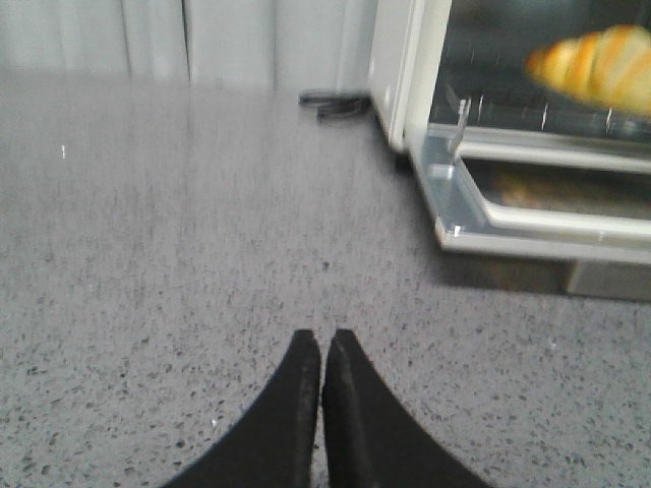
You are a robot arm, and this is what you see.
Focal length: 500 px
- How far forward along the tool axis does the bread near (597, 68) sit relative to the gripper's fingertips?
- That'd be 26.6cm.
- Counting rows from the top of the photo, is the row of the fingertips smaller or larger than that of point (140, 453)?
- The row number is smaller for the fingertips.
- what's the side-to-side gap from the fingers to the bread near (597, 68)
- Just about 19.2cm right.
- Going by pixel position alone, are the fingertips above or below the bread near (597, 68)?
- The fingertips appear below the bread near (597, 68) in the image.
